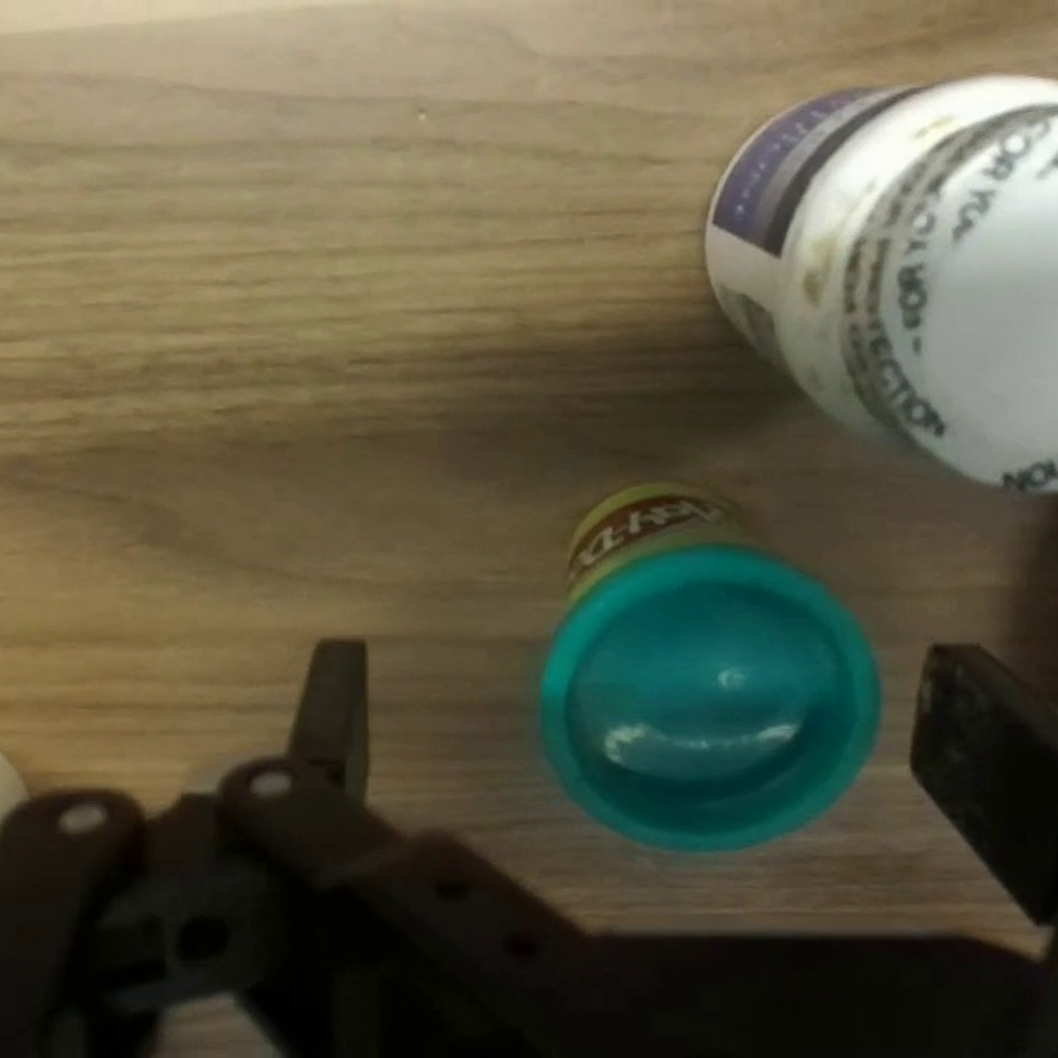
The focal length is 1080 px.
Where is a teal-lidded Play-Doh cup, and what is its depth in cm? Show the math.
Location: (711, 698)
Edges: (551, 640), (880, 713)
Span in the image = sqrt((880 - 551)^2 + (713 - 640)^2) = 337 px
Physical span: about 5.0 cm
Depth = focal length * physical span / span in the image = 1080 * 5.0 / 337 = 16.0 cm
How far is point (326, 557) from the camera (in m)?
0.21
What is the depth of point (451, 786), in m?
0.23
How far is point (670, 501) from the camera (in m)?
0.19
